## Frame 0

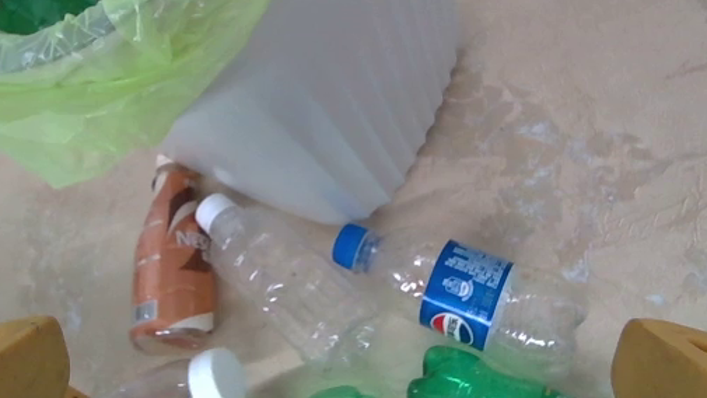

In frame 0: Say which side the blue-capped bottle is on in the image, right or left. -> right
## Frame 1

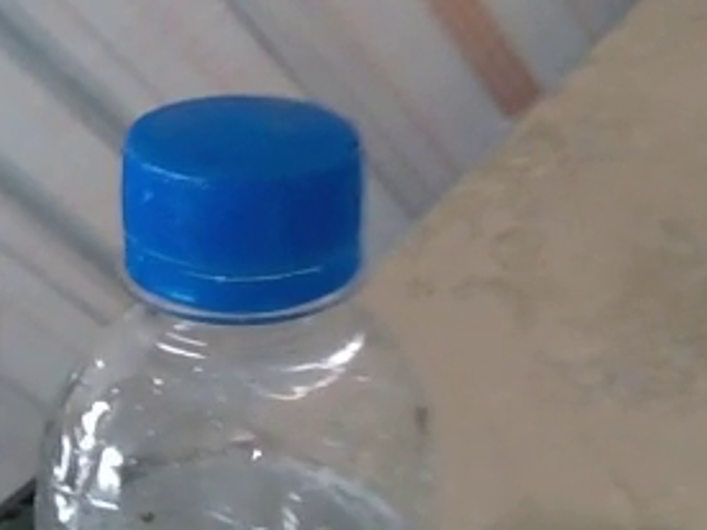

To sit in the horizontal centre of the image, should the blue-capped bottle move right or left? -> right
